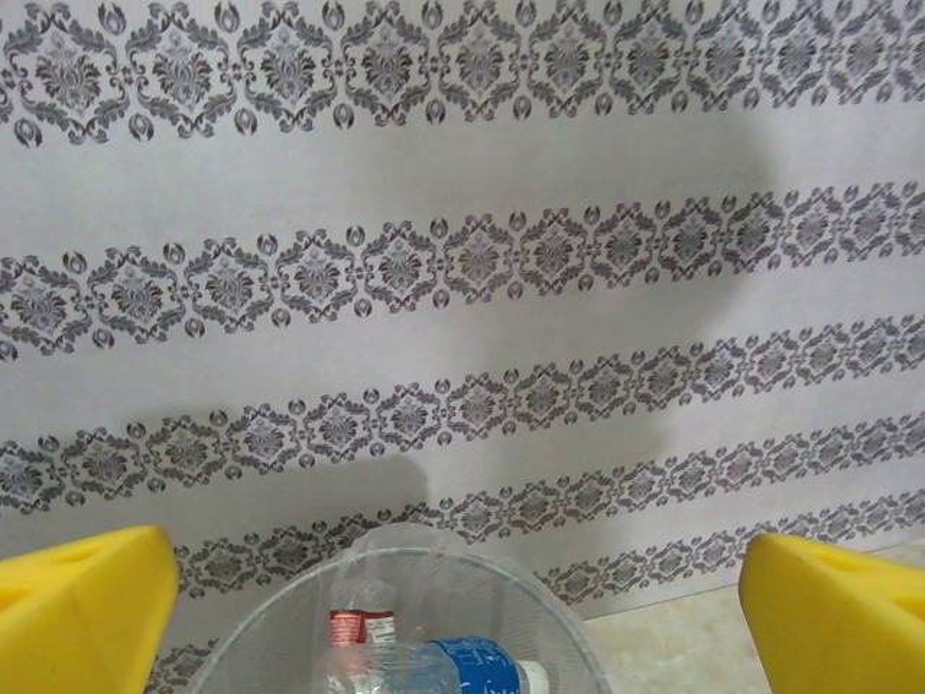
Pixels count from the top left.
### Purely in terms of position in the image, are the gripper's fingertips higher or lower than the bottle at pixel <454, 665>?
higher

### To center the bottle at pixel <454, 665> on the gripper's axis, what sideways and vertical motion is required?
left: 1 mm, down: 250 mm

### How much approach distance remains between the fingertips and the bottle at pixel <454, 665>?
155 mm

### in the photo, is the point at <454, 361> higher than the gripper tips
yes

